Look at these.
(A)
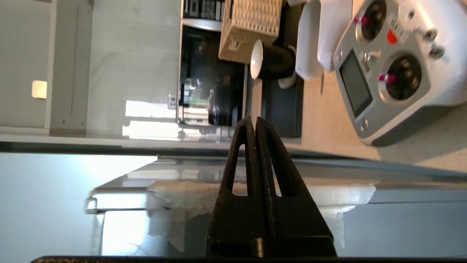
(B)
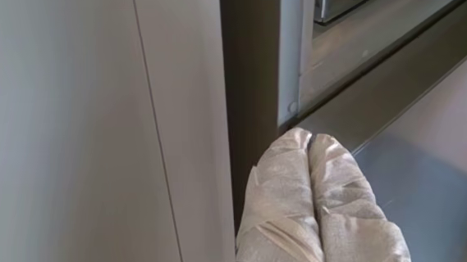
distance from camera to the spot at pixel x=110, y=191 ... 14 in
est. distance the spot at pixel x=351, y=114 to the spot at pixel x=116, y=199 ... 9 in
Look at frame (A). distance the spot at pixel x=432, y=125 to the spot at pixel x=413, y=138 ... 1 in
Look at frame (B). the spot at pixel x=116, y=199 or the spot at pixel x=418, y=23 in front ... the spot at pixel x=116, y=199
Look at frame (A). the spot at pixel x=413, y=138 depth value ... 11 in
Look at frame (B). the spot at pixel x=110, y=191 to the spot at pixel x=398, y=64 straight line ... 12 in
